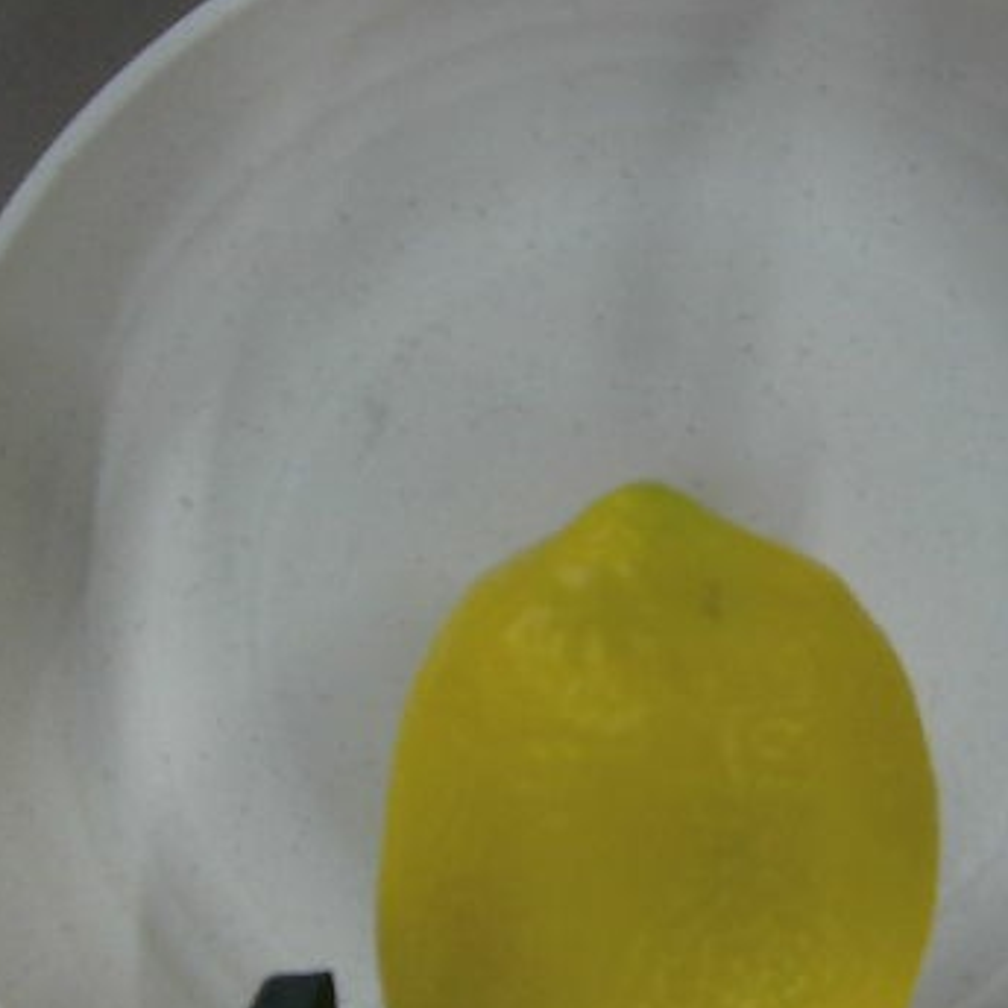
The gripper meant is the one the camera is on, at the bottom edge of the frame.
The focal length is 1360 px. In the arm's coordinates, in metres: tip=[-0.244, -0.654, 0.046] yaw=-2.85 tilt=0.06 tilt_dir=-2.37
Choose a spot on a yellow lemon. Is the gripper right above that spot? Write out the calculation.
Yellow lemon: at (660, 865)
Spot straight below the gripper: (745, 997)
Error right in the image ~ -0.011 m
Error up in the image ~ 0.024 m
Image right, in the arm's axes = (cos(yaw), sin(yaw)) = (cos(-2.85), sin(-2.85)) = (-0.958, -0.287)
Image up, in the arm's axes = (-sin(yaw), cos(yaw)) = (0.287, -0.958)
Move = error right * image right + error up * image up = -0.011 * (-0.958, -0.287) + 0.024 * (0.287, -0.958) = (0.017, -0.020) m
Goal = tip + move = (-0.244, -0.654) + (0.017, -0.020) = (-0.227, -0.674) m
Distance to move = sqrt(0.017**2 + (-0.020)**2) = 0.026 m
Lined up (within 0.02 m)? 0.026 >= 0.02, so no
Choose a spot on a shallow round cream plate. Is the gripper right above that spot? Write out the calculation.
Shallow round cream plate: at (766, 186)
Spot straight below the gripper: (745, 997)
Error right in the image ~ 0.009 m
Error up in the image ~ 0.099 m
Image right, in the arm's axes = (cos(yaw), sin(yaw)) = (cos(-2.85), sin(-2.85)) = (-0.958, -0.287)
Image up, in the arm's axes = (-sin(yaw), cos(yaw)) = (0.287, -0.958)
Move = error right * image right + error up * image up = 0.009 * (-0.958, -0.287) + 0.099 * (0.287, -0.958) = (0.020, -0.097) m
Goal = tip + move = (-0.244, -0.654) + (0.020, -0.097) = (-0.224, -0.751) m
Distance to move = sqrt(0.020**2 + (-0.097)**2) = 0.099 m
Lined up (within 0.02 m)? 0.099 >= 0.02, so no
